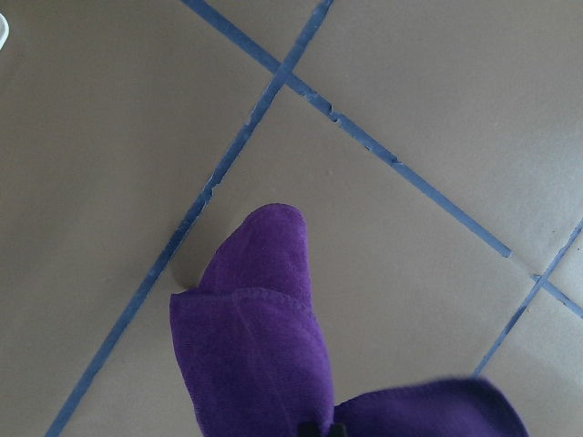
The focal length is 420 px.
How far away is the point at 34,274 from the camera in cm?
30.6

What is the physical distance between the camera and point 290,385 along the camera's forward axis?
19.3cm

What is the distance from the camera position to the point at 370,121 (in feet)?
1.19

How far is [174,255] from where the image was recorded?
0.34 meters

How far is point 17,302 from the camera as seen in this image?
0.31 meters

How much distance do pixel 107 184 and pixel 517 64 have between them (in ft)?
1.24

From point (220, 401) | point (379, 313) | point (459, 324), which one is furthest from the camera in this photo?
point (459, 324)

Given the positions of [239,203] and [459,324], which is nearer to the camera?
[239,203]

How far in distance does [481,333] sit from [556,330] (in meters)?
0.13

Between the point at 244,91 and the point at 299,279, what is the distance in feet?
0.50

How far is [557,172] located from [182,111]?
0.40m

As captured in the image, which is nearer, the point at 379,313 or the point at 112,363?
the point at 112,363

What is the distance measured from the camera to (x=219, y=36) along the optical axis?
0.989ft

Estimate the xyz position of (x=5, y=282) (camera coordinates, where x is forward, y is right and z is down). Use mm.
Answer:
(302, -204, 44)

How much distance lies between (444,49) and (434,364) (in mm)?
334

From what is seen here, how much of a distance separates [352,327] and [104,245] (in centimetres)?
24.5

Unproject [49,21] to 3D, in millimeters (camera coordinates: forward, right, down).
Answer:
(264, -152, -125)

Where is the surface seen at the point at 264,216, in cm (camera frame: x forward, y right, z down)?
(29.8, -1.9, -0.3)

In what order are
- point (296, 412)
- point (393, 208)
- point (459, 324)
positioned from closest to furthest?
point (296, 412) → point (393, 208) → point (459, 324)

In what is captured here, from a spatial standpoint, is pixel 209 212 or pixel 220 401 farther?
pixel 209 212

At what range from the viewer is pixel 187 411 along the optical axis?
386 mm

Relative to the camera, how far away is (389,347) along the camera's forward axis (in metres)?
0.45

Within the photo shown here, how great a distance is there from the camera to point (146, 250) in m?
0.33
